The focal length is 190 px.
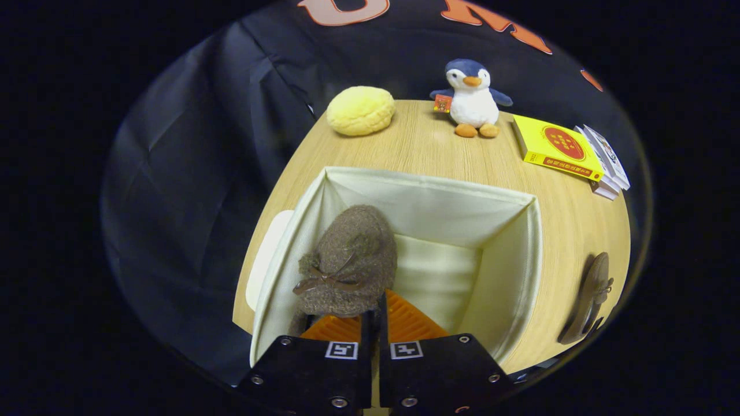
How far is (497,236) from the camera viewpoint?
0.590 ft

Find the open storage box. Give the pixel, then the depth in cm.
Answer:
(509, 254), 14.1 cm

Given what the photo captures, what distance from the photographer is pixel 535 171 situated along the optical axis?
29.9cm

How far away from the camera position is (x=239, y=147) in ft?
1.826

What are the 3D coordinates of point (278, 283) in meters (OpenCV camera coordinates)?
(-0.077, 0.062, 0.127)

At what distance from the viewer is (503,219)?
0.148 metres

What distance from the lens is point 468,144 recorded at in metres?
0.362

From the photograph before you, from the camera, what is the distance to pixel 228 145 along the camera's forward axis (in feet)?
1.629

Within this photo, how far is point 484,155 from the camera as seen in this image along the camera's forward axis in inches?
13.46

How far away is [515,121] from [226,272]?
110.7 centimetres

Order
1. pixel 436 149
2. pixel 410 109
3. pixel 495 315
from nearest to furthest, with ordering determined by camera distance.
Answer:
pixel 495 315 < pixel 436 149 < pixel 410 109

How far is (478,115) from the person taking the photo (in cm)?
31.2

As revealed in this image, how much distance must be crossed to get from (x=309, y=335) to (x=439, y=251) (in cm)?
20.9

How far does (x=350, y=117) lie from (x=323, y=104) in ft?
1.679

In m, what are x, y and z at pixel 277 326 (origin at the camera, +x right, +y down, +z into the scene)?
(-0.083, 0.107, 0.117)

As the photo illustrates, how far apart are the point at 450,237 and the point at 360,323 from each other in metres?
0.167

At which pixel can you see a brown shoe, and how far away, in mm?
(346, 263), 132 mm

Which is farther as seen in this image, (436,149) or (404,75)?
(404,75)

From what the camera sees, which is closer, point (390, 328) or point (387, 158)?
point (390, 328)
